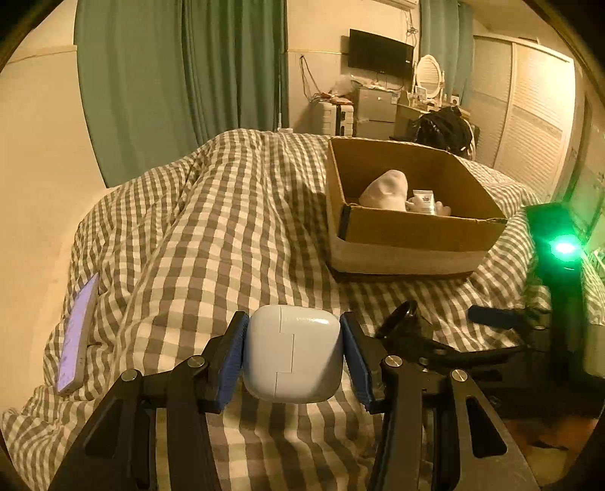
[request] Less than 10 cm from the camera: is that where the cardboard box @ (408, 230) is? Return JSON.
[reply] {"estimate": false}
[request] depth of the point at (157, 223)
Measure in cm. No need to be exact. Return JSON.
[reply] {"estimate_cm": 28}
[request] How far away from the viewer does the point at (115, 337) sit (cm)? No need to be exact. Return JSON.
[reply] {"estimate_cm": 17}
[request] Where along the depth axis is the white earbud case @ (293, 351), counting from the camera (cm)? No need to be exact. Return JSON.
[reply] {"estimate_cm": 10}
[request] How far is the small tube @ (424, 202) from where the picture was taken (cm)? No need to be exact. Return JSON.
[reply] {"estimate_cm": 29}
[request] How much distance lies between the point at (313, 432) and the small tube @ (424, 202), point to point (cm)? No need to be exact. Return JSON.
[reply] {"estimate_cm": 31}
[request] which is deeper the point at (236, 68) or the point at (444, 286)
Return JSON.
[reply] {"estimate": "point at (236, 68)"}
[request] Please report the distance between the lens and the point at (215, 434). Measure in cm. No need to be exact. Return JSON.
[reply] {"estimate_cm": 8}
